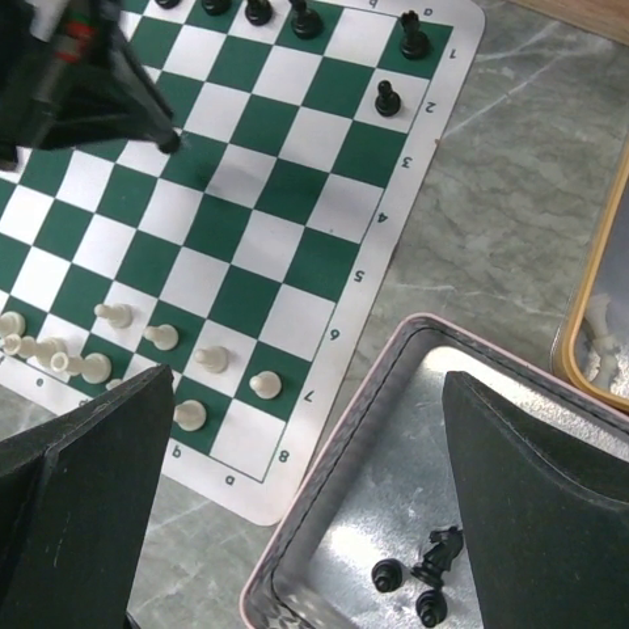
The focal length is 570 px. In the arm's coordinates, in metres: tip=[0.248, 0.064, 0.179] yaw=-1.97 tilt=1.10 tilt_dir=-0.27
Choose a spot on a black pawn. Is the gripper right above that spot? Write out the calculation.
Black pawn: pixel (388, 101)
Where the gripper would land: (396, 410)
Gap right in the picture ≈ 0.002 m
Gap up in the picture ≈ 0.181 m
Picture right, in the arm's axes = (cos(yaw), sin(yaw)) = (cos(-1.97), sin(-1.97)) = (-0.389, -0.921)
Picture up, in the arm's axes = (-sin(yaw), cos(yaw)) = (0.921, -0.389)
Move = gap right × picture right + gap up × picture up = 0.002 × (-0.389, -0.921) + 0.181 × (0.921, -0.389) = (0.166, -0.072) m
Target = tip + move = (0.248, 0.064) + (0.166, -0.072) = (0.414, -0.008) m
Distance to move = √(0.166² + (-0.072)²) = 0.181 m
Lined up (within 0.02 m)? 0.181 ≥ 0.02, so no
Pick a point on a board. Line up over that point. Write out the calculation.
Board: pixel (233, 235)
Where the gripper would land: (396, 410)
Gap right in the picture ≈ -0.100 m
Gap up in the picture ≈ 0.110 m
Picture right, in the arm's axes = (cos(yaw), sin(yaw)) = (cos(-1.97), sin(-1.97)) = (-0.389, -0.921)
Picture up, in the arm's axes = (-sin(yaw), cos(yaw)) = (0.921, -0.389)
Move = gap right × picture right + gap up × picture up = -0.100 × (-0.389, -0.921) + 0.110 × (0.921, -0.389) = (0.140, 0.049) m
Target = tip + move = (0.248, 0.064) + (0.140, 0.049) = (0.388, 0.113) m
Distance to move = √(0.140² + 0.049²) = 0.148 m
Lined up before the move (within 0.02 m)? 0.148 ≥ 0.02, so no
